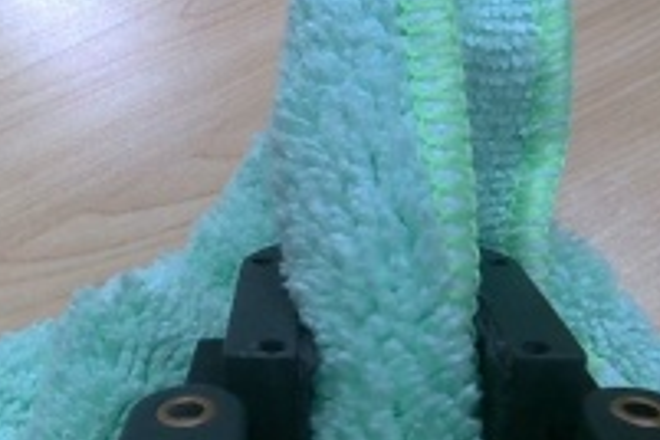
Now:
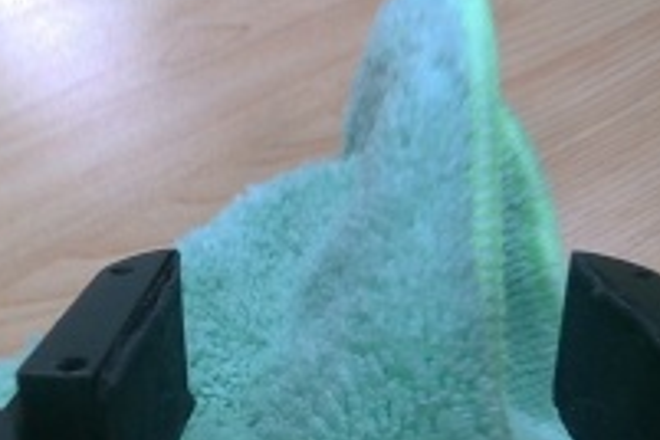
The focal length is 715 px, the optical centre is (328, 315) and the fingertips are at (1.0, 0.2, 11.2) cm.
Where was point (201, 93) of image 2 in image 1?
[226, 45]
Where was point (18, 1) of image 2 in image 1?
out of view
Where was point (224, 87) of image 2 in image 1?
[249, 38]
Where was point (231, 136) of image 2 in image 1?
[257, 89]
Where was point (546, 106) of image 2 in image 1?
[590, 59]
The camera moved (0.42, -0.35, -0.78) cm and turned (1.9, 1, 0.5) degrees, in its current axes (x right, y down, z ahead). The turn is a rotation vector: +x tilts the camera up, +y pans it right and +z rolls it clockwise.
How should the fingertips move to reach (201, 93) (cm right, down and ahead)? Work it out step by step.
In image 1: (226, 45)
Lens distortion: small
With the camera's turn undone = (226, 45) rotated by (-1.9, -1, -0.5) degrees = (212, 72)
Parallax in y = 72 - 93 = -21 px
Pixels from centre = 72 - 315 = -243 px
Depth = (focal length × move down - pixels from centre × move ahead) / parallax = (715 × (-0.35) - (-243) × (-0.78)) / (-21) = (-250.25 - 189.54) / (-21) = -439.79 / (-21) = 20.9 cm
Right of the camera = (x - centre x) × depth / focal length = (201 - 328) × 20.9 / 715 = -3.7 cm
Down from the camera = (y - centre y) × depth / focal length = (93 - 315) × 20.9 / 715 = -6.5 cm
Offset = (right, down, depth) - fingertips = (-3.7, -6.5, 20.9) - (1.0, 0.2, 11.2) = (-4.7, -6.7, 9.7) cm
Is that point where the fingertips would close? no
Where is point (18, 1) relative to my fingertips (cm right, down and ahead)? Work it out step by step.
In image 1: out of view, so can't triangulate
Depth ≈ 23.5 cm
Right of the camera = (x - centre x) × depth / focal length = (18 - 328) × 23.5 / 715 = -10.2 cm
Down from the camera = (y - centre y) × depth / focal length = (1 - 315) × 23.5 / 715 = -10.3 cm
Offset = (right, down, depth) - fingertips = (-10.2, -10.3, 23.5) - (1.0, 0.2, 11.2) = (-11.2, -10.5, 12.3) cm
Is that point where the fingertips would close? no
